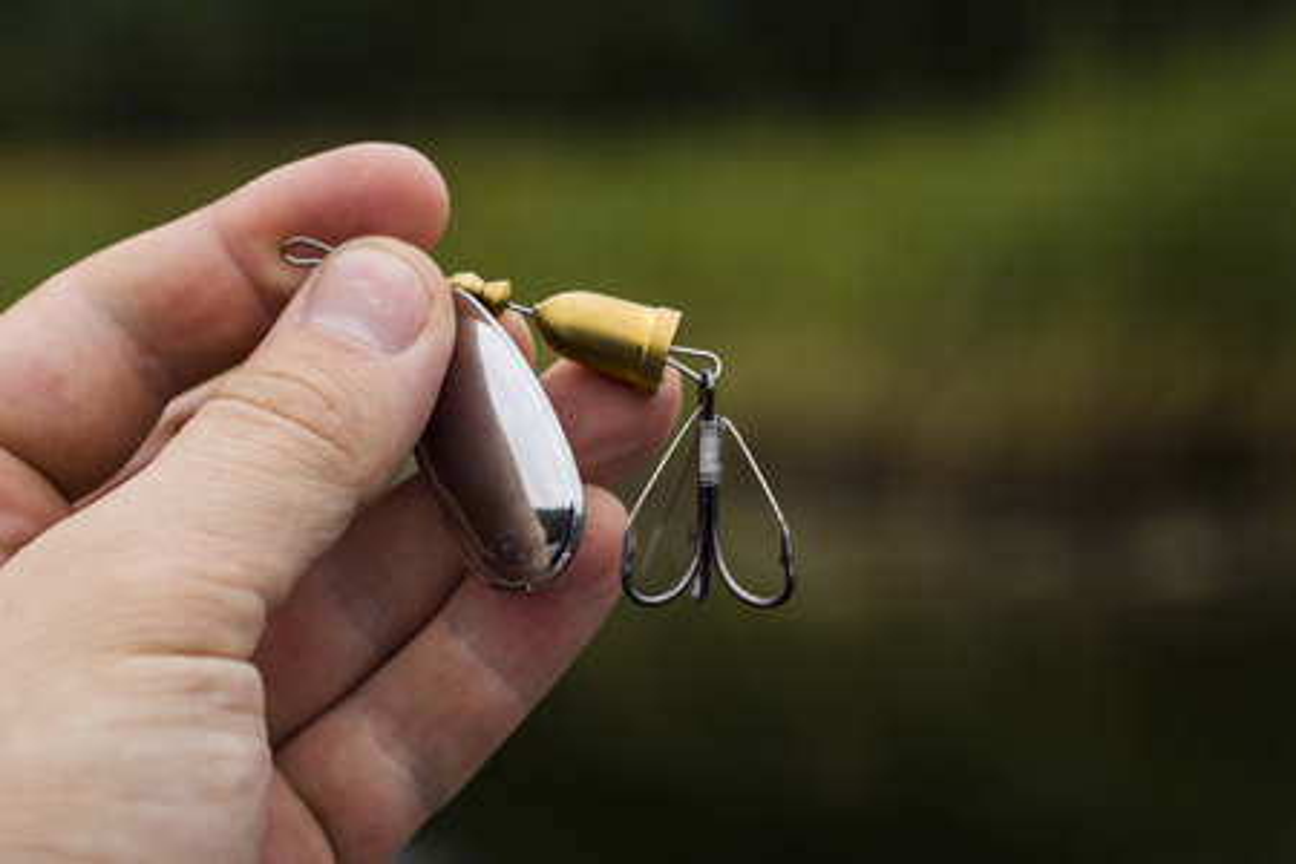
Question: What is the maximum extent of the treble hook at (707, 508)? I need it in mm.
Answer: Approximately 29 mm.

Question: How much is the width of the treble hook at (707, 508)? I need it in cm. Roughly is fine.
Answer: Approximately 2 cm.

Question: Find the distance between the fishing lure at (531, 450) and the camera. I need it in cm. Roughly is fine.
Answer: Approximately 21 cm.

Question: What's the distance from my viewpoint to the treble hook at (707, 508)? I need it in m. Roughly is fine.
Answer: Approximately 0.21 m.

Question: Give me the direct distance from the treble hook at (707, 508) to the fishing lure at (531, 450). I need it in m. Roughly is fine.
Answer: Approximately 0.02 m.

